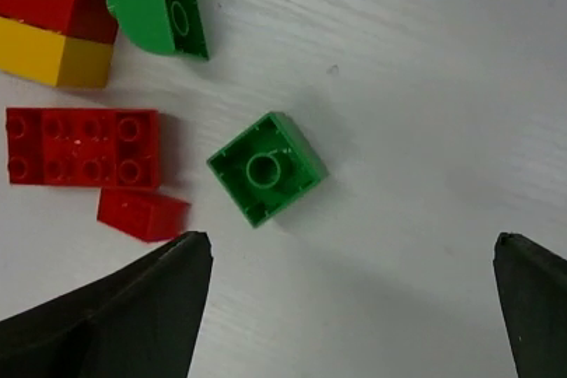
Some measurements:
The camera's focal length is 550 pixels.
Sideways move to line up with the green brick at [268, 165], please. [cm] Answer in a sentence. Laterally, the green brick at [268, 165] lies away from the gripper tips by 3.1 cm to the left.
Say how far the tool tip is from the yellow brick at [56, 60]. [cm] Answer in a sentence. The yellow brick at [56, 60] sits 13.0 cm from the gripper's fingertips.
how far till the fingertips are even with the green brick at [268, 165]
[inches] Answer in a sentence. The approach-axis offset between the TCP and the green brick at [268, 165] is 2.1 in.
